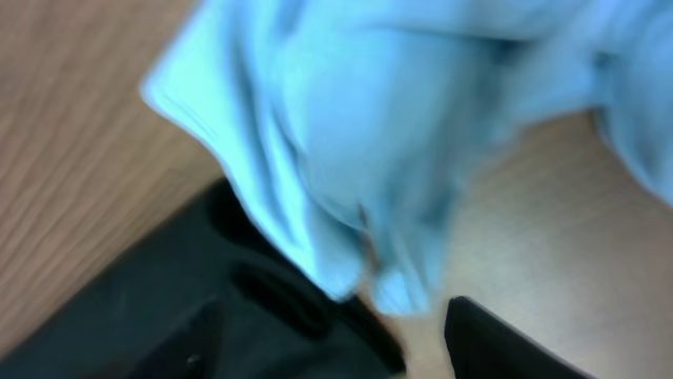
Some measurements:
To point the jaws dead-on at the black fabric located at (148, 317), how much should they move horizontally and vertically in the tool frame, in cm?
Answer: 12.5 centimeters left, then 10.3 centimeters down
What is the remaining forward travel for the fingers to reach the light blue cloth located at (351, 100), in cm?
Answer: About 7.3 centimeters
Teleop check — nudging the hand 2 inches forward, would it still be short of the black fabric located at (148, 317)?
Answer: Yes
